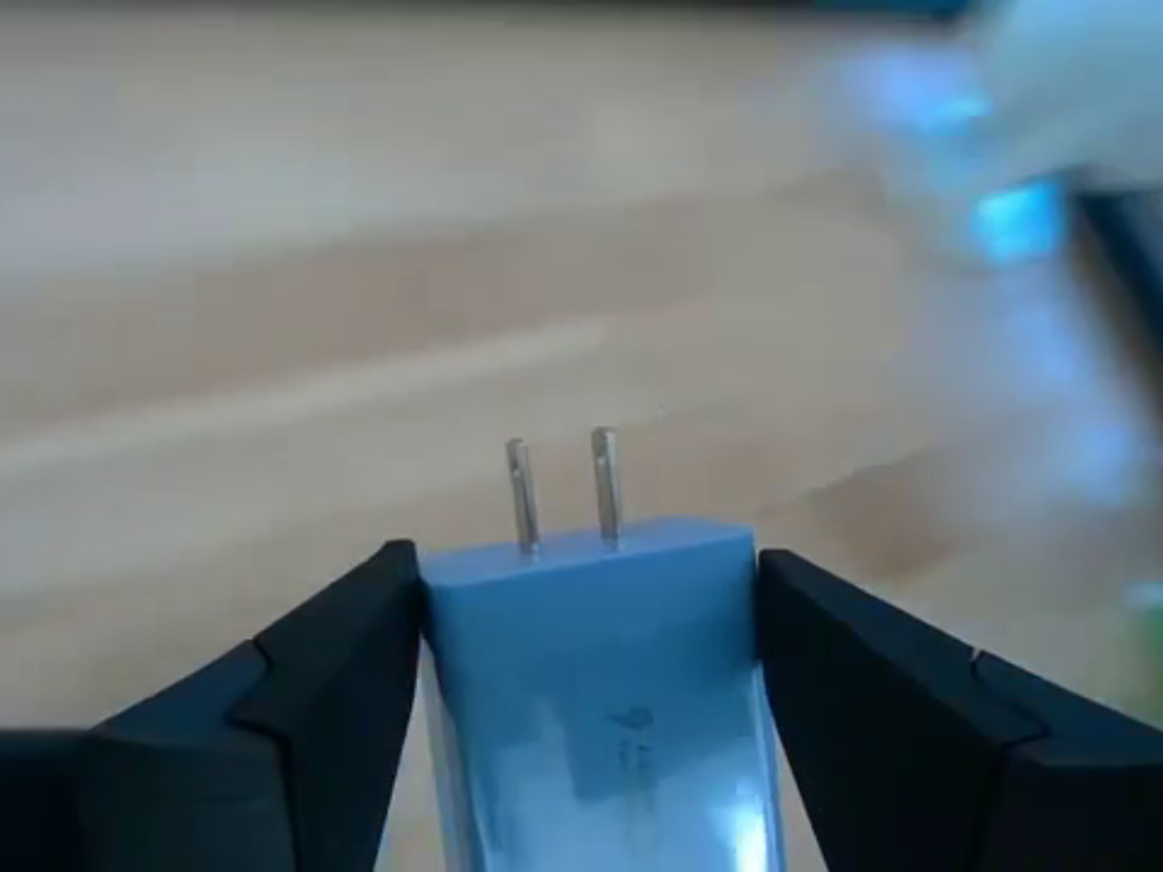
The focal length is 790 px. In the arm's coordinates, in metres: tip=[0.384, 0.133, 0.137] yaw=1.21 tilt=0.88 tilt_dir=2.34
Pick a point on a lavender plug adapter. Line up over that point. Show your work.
Lavender plug adapter: at (592, 667)
Going straight down, the gripper lands at: (583, 580)
Gap right in the image ≈ -0.004 m
Gap up in the image ≈ -0.013 m
Image right, in the arm's axes = (cos(yaw), sin(yaw)) = (cos(1.21), sin(1.21)) = (0.353, 0.936)
Image up, in the arm's axes = (-sin(yaw), cos(yaw)) = (-0.936, 0.353)
Move = gap right · image right + gap up · image up = -0.004 · (0.353, 0.936) + (-0.013) · (-0.936, 0.353) = (0.011, -0.008) m
Target = tip + move = (0.384, 0.133) + (0.011, -0.008) = (0.395, 0.125) m
Distance to move = √(0.011² + (-0.008)²) = 0.014 m
Lined up before moving (within 0.02 m)? 0.014 < 0.02, so yes
